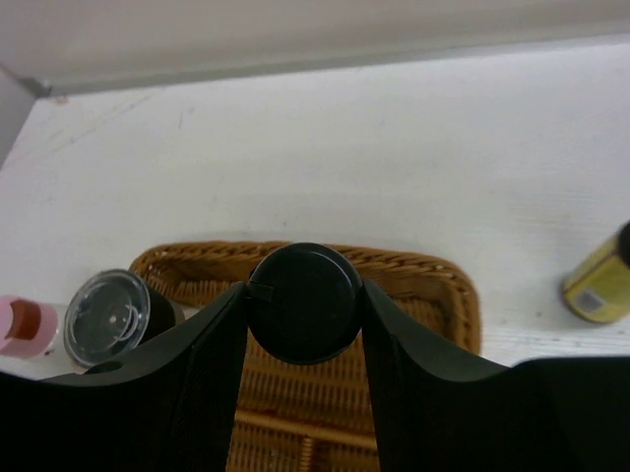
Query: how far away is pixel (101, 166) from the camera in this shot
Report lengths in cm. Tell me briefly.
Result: Somewhere near 51 cm.
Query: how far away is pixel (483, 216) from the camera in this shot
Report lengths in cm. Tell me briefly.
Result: Somewhere near 35 cm.
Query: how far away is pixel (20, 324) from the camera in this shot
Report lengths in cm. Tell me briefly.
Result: Somewhere near 31 cm.
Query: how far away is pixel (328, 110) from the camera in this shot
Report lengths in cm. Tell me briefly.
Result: Somewhere near 44 cm.
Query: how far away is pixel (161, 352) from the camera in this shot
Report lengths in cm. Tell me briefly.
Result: Somewhere near 8 cm.
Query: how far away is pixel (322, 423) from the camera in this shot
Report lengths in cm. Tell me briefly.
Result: Somewhere near 30 cm.
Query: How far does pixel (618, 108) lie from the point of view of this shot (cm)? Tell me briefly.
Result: Somewhere near 35 cm.
